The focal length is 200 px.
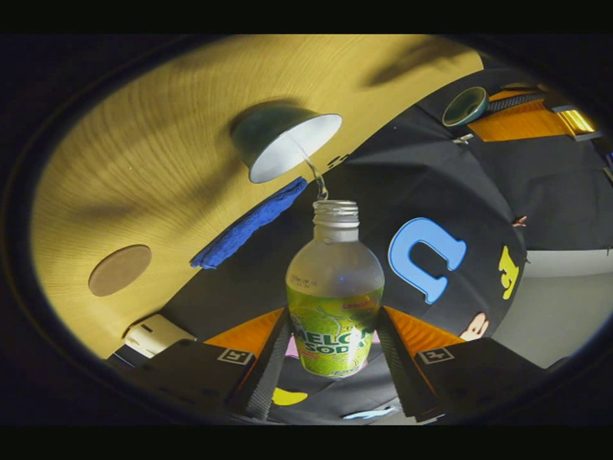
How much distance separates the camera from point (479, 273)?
516 millimetres

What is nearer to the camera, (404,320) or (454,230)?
(404,320)

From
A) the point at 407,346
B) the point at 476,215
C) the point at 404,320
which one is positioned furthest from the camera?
the point at 476,215

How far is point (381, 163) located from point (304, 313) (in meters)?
0.691

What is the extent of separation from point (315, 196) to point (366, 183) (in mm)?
211

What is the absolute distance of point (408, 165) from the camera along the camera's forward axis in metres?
0.594

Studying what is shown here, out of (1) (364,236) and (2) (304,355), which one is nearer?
(2) (304,355)

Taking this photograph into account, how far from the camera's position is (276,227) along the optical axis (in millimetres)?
578

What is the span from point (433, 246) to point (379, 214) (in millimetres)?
245

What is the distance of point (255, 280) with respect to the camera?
1.645ft

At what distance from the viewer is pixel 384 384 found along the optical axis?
381 mm

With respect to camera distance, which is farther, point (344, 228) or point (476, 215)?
point (476, 215)

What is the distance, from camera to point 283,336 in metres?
0.106

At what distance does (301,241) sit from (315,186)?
0.739 ft

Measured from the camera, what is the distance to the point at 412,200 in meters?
0.615

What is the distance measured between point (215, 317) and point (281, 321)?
0.451m

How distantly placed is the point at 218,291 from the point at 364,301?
491 mm

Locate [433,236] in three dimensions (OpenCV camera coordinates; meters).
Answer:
(0.447, 0.016, 0.576)

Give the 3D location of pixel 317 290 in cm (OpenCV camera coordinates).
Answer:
(0.5, 3.8, 10.2)

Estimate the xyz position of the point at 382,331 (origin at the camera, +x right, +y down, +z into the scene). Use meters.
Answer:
(0.051, 0.080, 0.109)

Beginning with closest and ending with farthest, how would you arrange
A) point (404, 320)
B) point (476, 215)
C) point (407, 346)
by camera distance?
point (407, 346) → point (404, 320) → point (476, 215)

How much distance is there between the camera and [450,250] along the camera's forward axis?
0.551 m

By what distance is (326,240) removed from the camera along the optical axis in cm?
11.4
